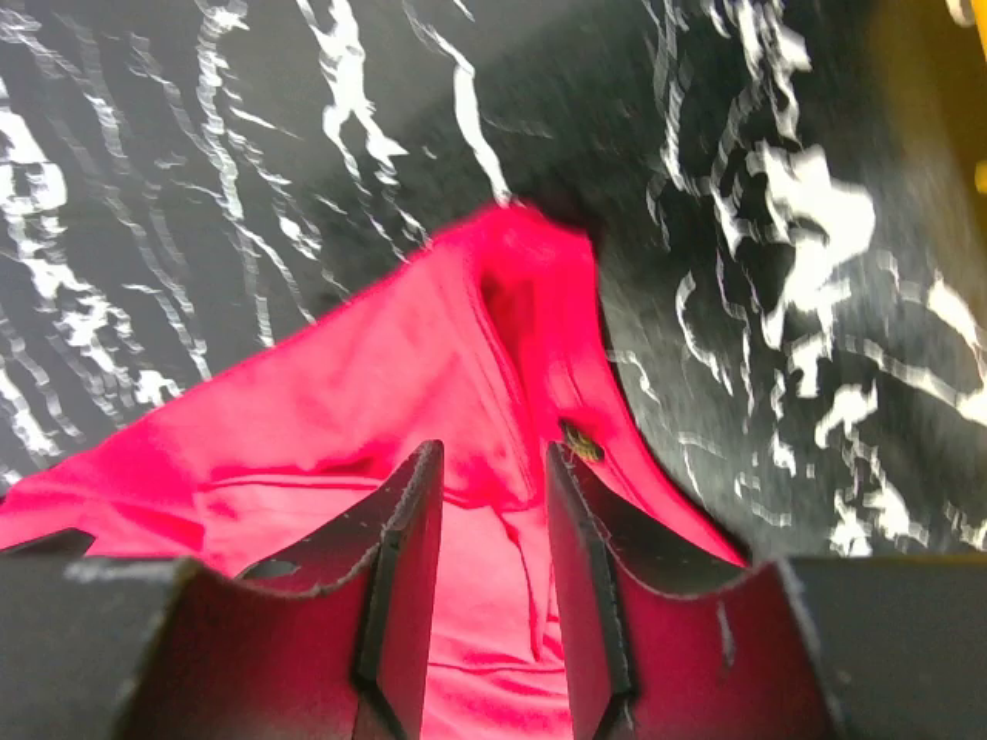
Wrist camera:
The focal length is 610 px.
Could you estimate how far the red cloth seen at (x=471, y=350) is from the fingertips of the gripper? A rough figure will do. I estimate 7 centimeters.
